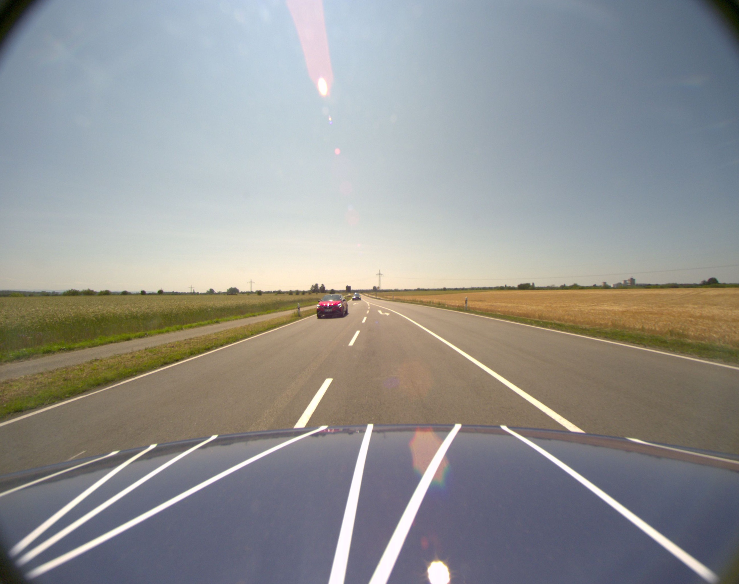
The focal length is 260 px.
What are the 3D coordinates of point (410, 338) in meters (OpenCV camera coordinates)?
(1.41, 1.52, 9.14)

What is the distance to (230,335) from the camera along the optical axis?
37.6ft

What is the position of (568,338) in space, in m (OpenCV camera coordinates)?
(6.14, 1.35, 8.08)

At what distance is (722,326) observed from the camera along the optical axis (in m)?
12.9

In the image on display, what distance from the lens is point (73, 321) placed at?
414 inches

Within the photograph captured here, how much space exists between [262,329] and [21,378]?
23.6 feet

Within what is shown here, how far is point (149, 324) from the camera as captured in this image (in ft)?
44.5

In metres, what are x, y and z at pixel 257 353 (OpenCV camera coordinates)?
(-3.45, 1.76, 7.86)

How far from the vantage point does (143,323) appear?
1327 centimetres

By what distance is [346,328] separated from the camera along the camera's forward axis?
12257 millimetres

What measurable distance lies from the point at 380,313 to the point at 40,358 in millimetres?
16186

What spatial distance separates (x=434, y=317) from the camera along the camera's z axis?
15.6 metres

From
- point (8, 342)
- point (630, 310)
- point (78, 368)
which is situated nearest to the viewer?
point (78, 368)

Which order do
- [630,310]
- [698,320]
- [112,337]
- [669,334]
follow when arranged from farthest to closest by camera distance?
[630,310] → [698,320] → [669,334] → [112,337]

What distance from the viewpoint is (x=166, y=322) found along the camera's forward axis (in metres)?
14.9

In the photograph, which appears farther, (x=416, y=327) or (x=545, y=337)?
(x=416, y=327)

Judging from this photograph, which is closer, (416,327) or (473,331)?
(473,331)

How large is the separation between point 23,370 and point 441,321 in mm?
14832

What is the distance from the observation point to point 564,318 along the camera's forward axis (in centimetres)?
1882

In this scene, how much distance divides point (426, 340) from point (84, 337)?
540 inches

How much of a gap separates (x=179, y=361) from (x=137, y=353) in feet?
10.4

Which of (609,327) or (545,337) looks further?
(609,327)

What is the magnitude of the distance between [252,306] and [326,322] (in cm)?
1313
